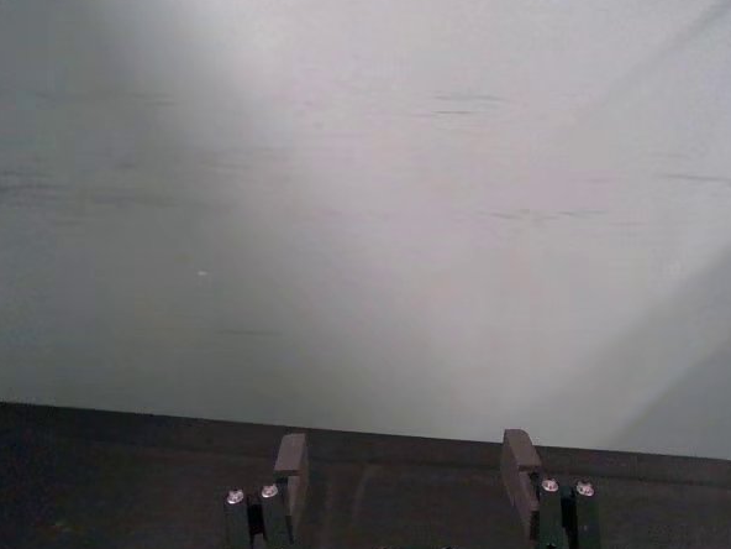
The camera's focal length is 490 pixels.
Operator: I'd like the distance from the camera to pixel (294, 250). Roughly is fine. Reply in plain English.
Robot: Roughly 68 cm from the viewpoint.
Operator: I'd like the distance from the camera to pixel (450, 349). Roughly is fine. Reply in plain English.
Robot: Roughly 70 cm from the viewpoint.
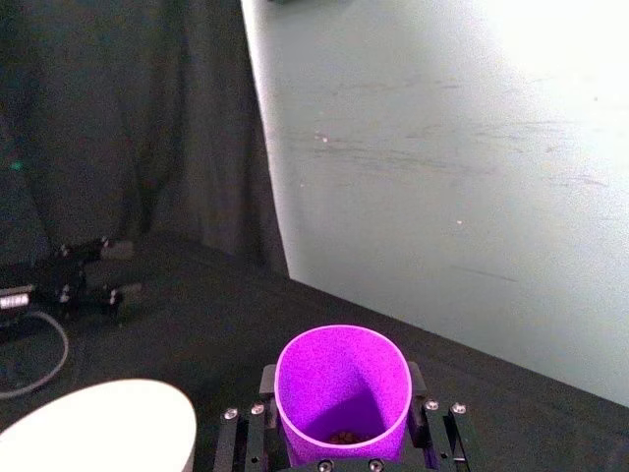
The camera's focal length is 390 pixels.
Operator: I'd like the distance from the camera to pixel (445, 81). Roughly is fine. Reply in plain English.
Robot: Roughly 65 cm from the viewpoint.
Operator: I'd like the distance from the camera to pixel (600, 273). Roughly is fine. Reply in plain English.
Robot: Roughly 58 cm from the viewpoint.
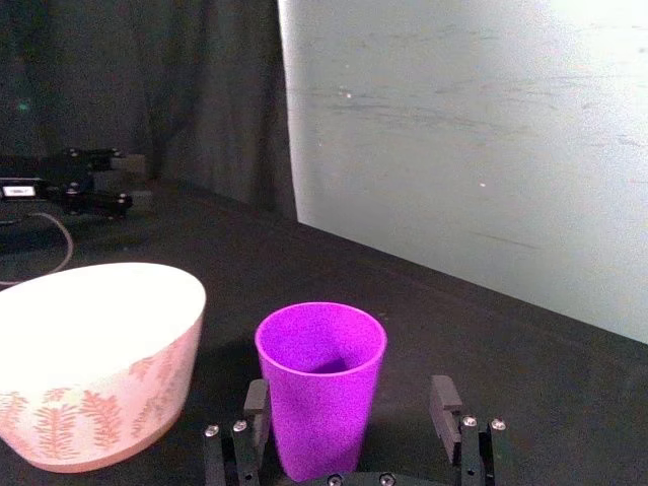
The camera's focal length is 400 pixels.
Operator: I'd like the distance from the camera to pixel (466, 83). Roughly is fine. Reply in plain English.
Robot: Roughly 68 cm from the viewpoint.
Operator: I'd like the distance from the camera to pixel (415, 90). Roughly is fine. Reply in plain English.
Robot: Roughly 75 cm from the viewpoint.
